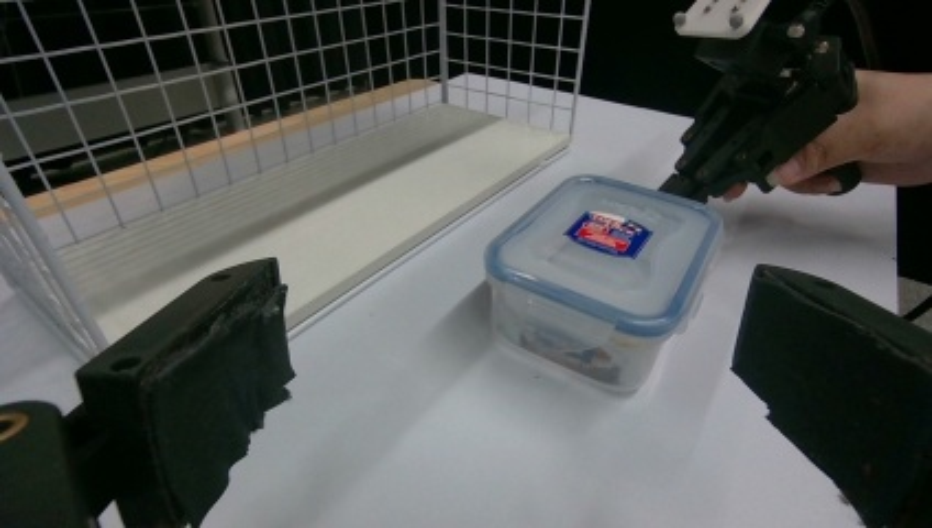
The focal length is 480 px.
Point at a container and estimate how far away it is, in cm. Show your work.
Position in the image: (603, 265)
Edge pixels: (508, 229), (691, 315)
Apparent span = sqrt((691 - 508)^2 + (315 - 229)^2) = 202 px
Actual span ≈ 9.3 cm
Distance = focal length * actual span / apparent span = 480 * 9.3 / 202 = 22.1 cm
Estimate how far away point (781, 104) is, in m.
0.257
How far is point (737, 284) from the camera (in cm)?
29.2
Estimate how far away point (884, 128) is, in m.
0.268
